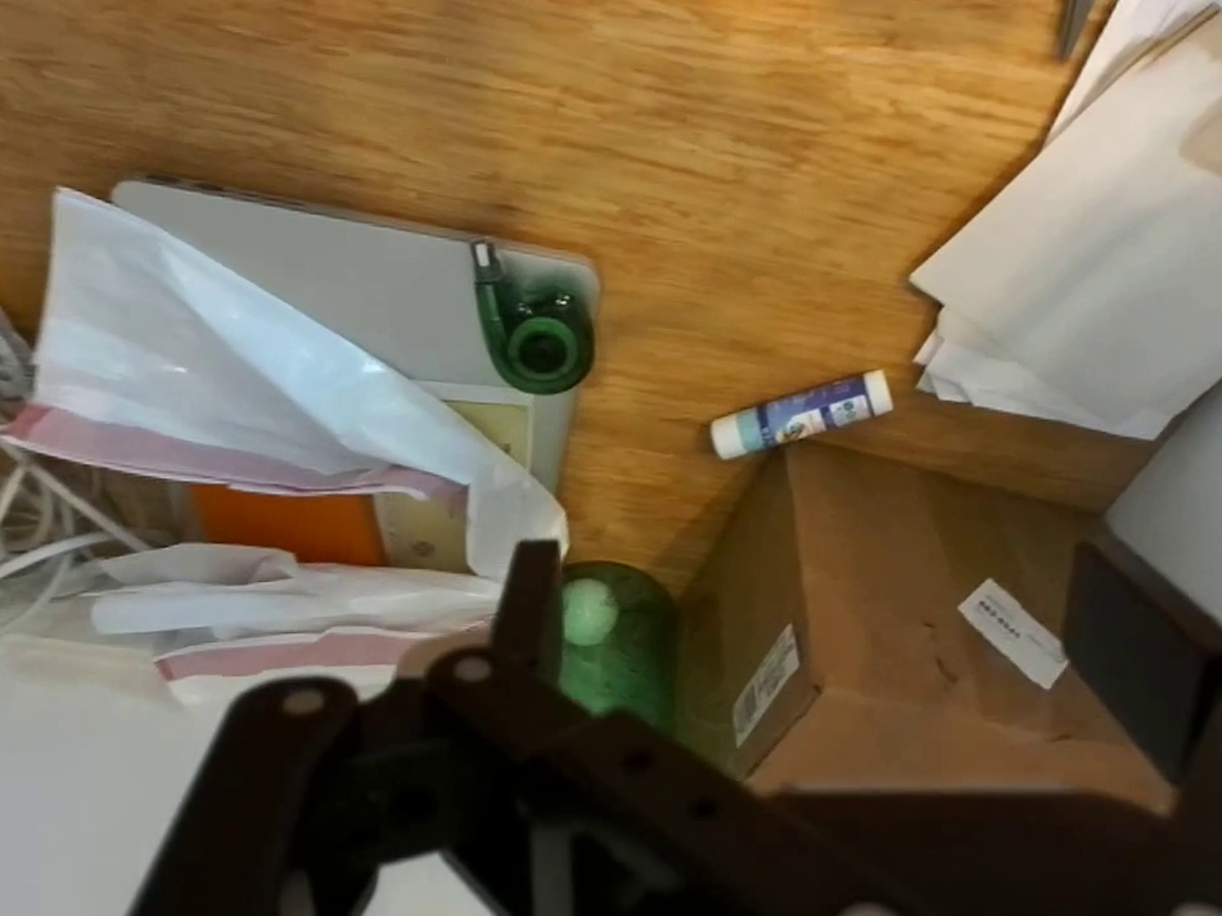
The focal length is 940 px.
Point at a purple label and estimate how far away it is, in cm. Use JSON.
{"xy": [799, 414], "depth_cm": 49.3}
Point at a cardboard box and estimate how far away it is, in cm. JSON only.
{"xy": [916, 578], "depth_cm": 47.6}
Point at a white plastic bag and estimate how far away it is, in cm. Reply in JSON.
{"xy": [235, 348], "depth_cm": 44.4}
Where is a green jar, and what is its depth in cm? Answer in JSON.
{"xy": [621, 641], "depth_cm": 60.3}
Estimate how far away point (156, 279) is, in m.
0.44
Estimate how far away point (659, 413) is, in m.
0.52
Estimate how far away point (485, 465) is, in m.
0.48
